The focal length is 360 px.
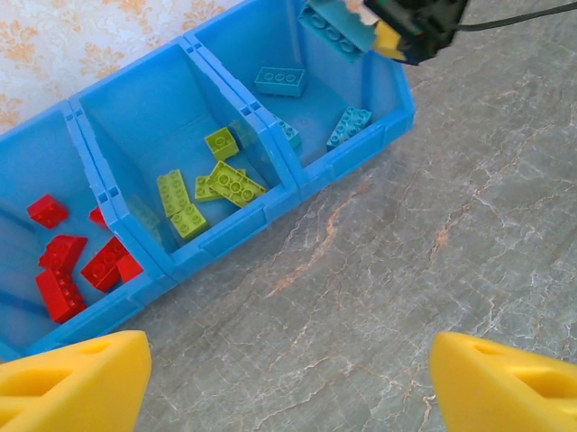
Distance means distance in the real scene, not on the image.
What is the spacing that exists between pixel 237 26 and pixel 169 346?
1.258 ft

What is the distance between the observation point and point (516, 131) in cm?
40.1

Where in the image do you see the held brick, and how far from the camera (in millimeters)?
(334, 27), 290 millimeters

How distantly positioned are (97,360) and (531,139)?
1.525 ft

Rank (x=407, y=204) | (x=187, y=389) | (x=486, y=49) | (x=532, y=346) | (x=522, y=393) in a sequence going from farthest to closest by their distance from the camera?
(x=486, y=49) → (x=407, y=204) → (x=187, y=389) → (x=532, y=346) → (x=522, y=393)

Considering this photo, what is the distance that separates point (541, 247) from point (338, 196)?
0.202m

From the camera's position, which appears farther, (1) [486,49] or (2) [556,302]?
(1) [486,49]

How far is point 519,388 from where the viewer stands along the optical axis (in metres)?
0.063

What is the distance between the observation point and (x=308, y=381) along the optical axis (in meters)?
0.315

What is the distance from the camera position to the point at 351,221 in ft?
1.262

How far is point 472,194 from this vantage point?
374 mm

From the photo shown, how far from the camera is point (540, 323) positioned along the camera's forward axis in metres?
0.303

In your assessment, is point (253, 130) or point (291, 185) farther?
point (291, 185)

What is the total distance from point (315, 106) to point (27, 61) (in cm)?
35.4

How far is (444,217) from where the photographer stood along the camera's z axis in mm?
367

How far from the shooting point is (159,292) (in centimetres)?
35.0

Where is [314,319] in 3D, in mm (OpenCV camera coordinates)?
(29, 98, 341)

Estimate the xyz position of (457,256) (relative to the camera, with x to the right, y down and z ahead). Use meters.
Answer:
(0.169, 0.038, 0.345)
